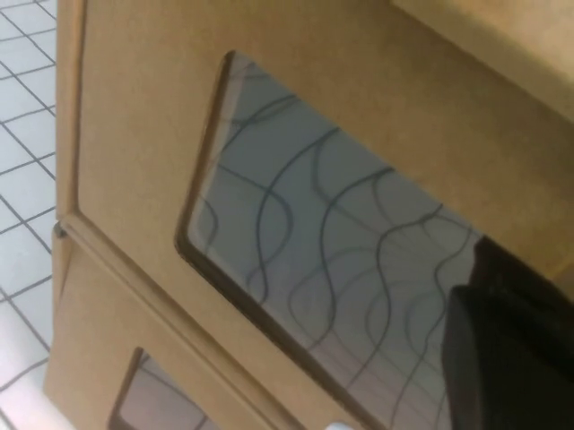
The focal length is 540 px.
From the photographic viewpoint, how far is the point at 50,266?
36.4cm

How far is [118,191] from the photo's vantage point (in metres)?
0.183

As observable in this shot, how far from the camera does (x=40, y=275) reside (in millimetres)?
357

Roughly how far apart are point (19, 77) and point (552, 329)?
1.639ft

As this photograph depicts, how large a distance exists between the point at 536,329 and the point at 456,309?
0.016 meters

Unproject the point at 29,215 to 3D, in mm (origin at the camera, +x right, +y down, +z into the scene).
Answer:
(-177, -4, 387)

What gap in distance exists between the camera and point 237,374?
0.612 feet

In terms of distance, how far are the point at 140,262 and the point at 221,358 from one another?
4.5cm

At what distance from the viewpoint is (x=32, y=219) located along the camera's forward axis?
38.5 cm

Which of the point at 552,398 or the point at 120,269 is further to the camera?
the point at 120,269

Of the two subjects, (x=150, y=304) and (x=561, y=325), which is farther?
(x=150, y=304)

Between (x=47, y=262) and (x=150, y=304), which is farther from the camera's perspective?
(x=47, y=262)

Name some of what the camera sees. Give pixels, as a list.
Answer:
- window (315,242)

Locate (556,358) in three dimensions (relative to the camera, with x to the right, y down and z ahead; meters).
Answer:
(0.044, 0.022, 0.086)

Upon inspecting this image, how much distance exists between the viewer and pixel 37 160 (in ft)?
1.388

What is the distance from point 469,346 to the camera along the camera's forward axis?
0.300 feet

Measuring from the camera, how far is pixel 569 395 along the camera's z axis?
0.256 feet

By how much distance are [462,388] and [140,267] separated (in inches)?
5.55
